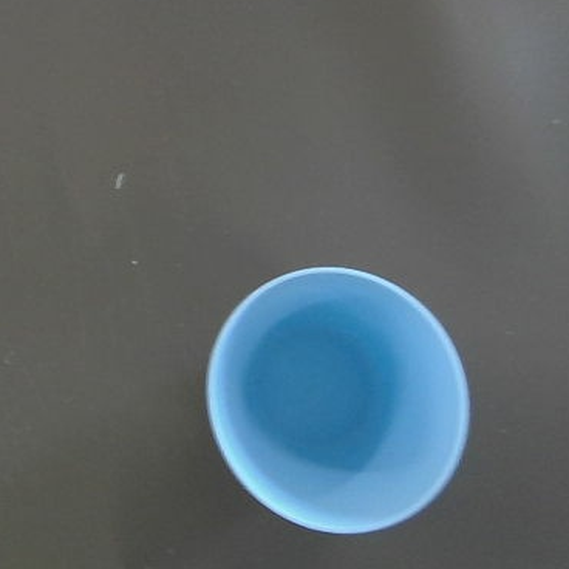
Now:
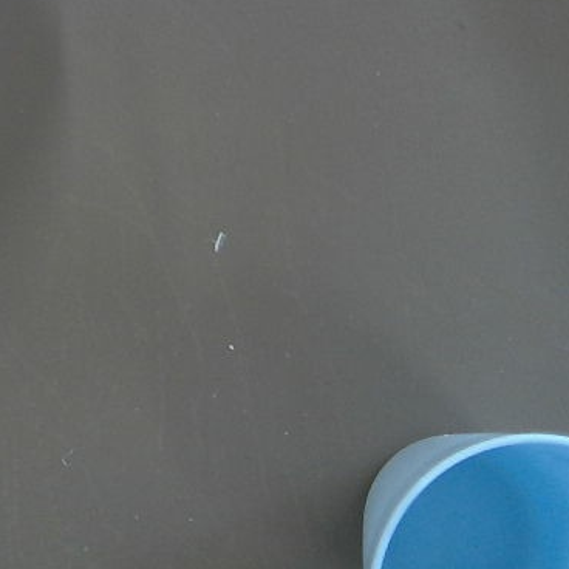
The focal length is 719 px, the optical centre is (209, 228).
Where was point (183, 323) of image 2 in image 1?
[95, 246]
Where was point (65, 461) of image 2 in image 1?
[6, 360]
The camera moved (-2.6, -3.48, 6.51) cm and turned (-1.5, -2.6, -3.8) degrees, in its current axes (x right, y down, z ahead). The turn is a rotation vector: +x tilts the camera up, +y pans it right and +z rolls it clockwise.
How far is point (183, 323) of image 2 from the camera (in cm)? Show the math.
Match in image 1: (95, 246)
Lens distortion: small
Corrected for the turn = (95, 246) rotated by (1.5, 2.6, 3.8) degrees = (128, 221)
Shift in y = 221 - 323 = -102 px
Pixels from centre = 221 - 228 = -7 px
Depth = (focal length * move down - pixels from centre * move ahead) / shift = (719 * (-3.48) - (-7) * 6.51) / (-102) = (-2502.12 - (-45.57)) / (-102) = -2456.55 / (-102) = 24.1 cm
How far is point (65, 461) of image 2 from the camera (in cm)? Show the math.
Match in image 1: (6, 360)
Lens distortion: small
Corrected for the turn = (6, 360) rotated by (1.5, 2.6, 3.8) degrees = (34, 327)
Shift in y = 327 - 461 = -134 px
Pixels from centre = 327 - 228 = 99 px
Depth = (focal length * move down - pixels from centre * move ahead) / shift = (719 * (-3.48) - 99 * 6.51) / (-134) = (-2502.12 - 644.49) / (-134) = -3146.61 / (-134) = 23.5 cm
